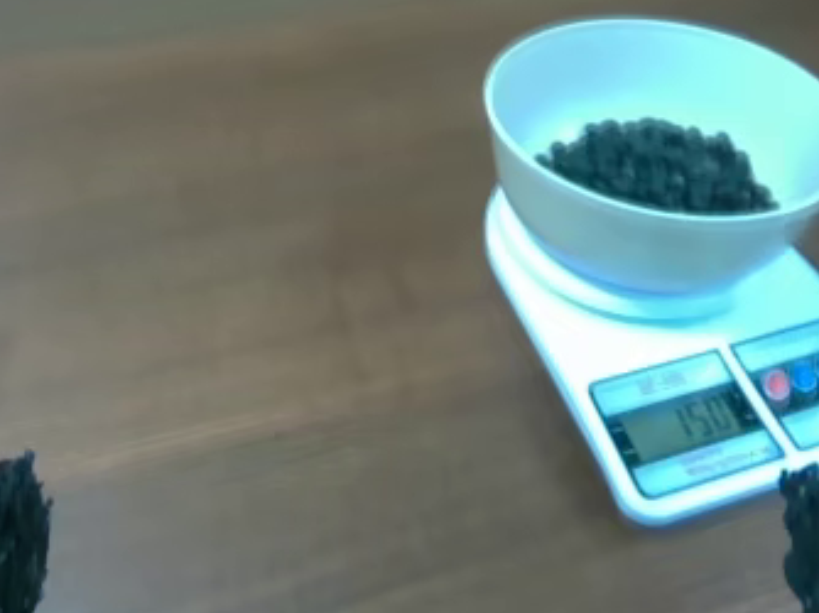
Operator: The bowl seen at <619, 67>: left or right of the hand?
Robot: right
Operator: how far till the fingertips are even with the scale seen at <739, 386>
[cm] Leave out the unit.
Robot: 21
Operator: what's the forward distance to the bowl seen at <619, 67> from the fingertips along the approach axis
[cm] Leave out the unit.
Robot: 36
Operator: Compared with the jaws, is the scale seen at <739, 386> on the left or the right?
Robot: right
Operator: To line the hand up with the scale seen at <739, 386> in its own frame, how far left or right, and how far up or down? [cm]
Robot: 13 to the right, then 14 down
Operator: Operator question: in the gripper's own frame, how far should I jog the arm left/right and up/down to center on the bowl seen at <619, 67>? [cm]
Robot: 10 to the right, then 4 down
